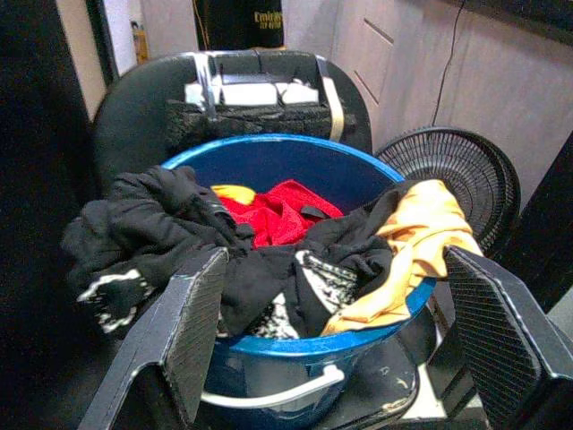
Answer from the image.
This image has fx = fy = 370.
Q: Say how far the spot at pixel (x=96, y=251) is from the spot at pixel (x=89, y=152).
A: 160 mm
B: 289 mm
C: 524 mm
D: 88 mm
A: B
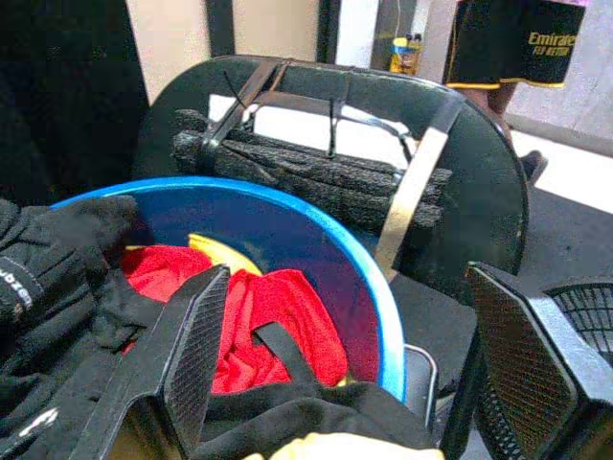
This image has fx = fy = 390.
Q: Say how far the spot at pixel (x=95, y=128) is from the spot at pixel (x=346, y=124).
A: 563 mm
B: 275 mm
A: B
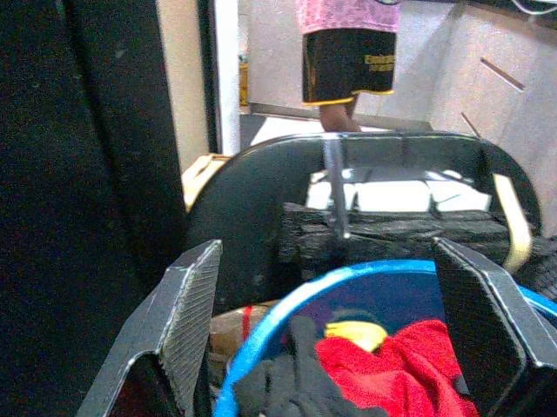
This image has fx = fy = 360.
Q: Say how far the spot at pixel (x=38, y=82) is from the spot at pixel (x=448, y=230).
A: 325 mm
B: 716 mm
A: A
